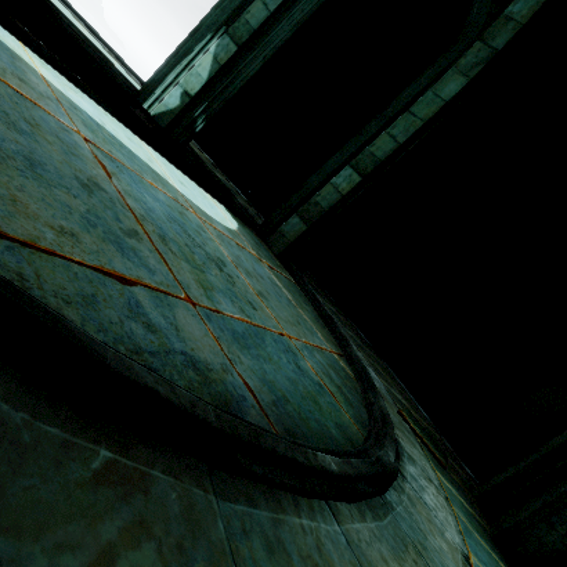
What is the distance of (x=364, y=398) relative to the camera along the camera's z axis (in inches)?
185

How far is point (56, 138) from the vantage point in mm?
2502

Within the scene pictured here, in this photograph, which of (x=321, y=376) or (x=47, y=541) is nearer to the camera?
(x=47, y=541)

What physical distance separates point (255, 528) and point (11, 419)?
2.52ft

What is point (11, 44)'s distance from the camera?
3257mm

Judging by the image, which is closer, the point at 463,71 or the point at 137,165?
the point at 137,165

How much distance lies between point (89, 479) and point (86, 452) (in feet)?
0.21

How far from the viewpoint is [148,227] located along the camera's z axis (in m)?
2.77

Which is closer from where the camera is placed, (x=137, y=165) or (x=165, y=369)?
(x=165, y=369)

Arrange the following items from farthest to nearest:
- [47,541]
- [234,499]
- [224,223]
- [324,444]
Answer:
[224,223], [324,444], [234,499], [47,541]

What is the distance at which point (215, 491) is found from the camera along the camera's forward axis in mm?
1210

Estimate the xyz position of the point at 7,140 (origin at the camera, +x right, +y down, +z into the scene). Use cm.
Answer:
(-127, -66, 191)

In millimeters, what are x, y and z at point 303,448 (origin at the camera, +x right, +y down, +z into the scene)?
(75, 680, 1825)

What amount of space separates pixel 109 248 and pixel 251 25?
7274 millimetres

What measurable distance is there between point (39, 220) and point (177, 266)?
3.65 ft

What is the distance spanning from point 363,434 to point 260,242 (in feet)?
15.1

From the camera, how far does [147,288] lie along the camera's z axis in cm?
203

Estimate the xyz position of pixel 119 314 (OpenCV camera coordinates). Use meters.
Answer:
(-0.63, 0.12, 1.62)

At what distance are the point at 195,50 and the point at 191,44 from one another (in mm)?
133

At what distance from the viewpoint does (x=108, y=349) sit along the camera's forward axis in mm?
1137

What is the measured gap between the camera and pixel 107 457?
951 millimetres

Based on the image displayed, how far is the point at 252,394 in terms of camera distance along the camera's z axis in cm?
217

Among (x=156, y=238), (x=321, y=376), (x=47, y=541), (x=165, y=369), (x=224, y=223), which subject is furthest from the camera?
(x=224, y=223)
